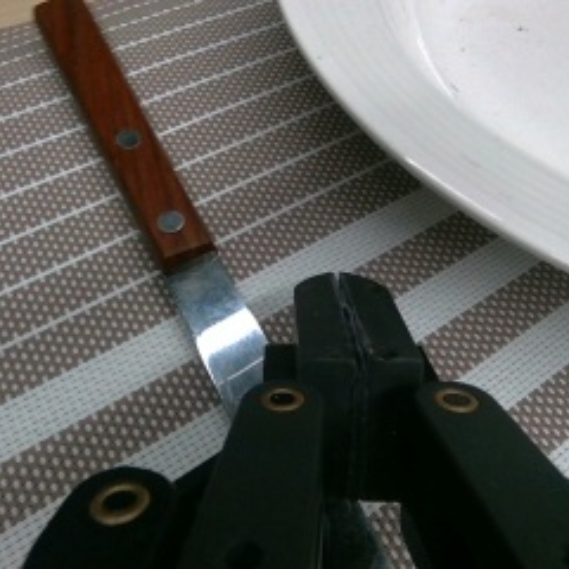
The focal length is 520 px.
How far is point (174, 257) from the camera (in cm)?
11.4
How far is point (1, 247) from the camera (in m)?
0.12
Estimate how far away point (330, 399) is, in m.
0.08
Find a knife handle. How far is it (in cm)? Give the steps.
Location: (150, 183)
Edges: (101, 141), (143, 119)
Size in pixels = √((143 − 101)² + (141 − 119)²) = 47 px
True size ≈ 1.2 cm
Distance from the camera = focal length × true size / size in pixels = 520 × 1.2 / 47 = 13.3 cm
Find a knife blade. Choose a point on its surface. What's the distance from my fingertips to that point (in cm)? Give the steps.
Where the fingertips would meet: pixel (338, 314), depth ≈ 11.2 cm
Knife blade: pixel (226, 333), depth ≈ 11.0 cm
Forward = object depth − fingertip depth = 11.0 − 11.2 = -0.2 cm
Right of the fingertips ≈ -2.4 cm
Down from the fingertips ≈ 0.4 cm
Straight-line distance = √(forward² + right² + down²) = √((-0.2)² + (-2.4)² + 0.4²) = 2.4 cm
